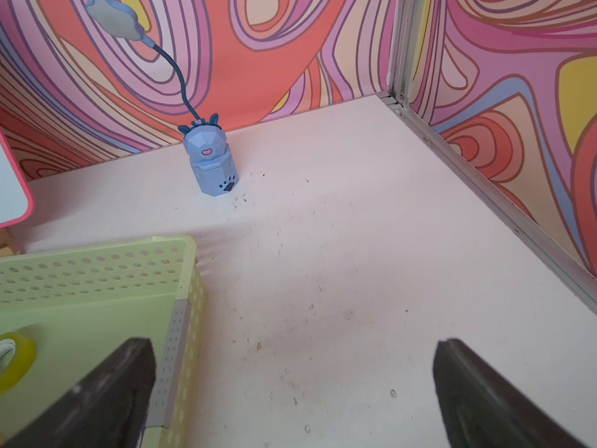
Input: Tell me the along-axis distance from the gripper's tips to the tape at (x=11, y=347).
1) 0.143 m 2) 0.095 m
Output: 1
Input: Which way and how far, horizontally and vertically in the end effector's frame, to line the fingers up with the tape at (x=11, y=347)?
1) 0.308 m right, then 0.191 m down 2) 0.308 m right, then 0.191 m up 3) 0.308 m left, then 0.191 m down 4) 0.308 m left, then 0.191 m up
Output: 3
